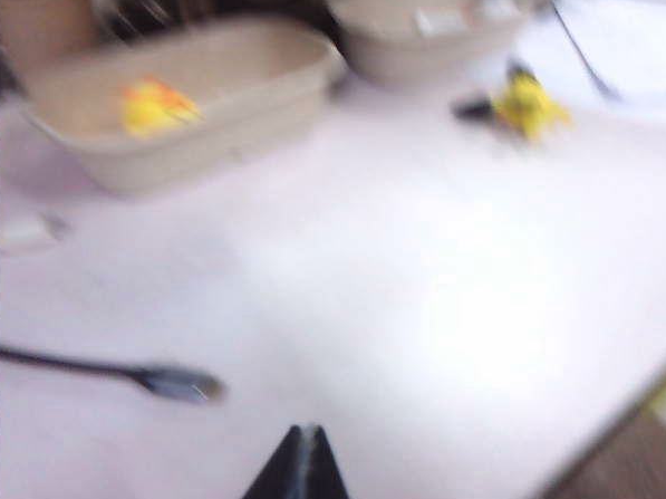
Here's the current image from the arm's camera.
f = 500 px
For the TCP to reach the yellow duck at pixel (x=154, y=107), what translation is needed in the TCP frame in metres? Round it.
Move the gripper 0.12 metres left, 0.00 metres up and 0.24 metres forward.
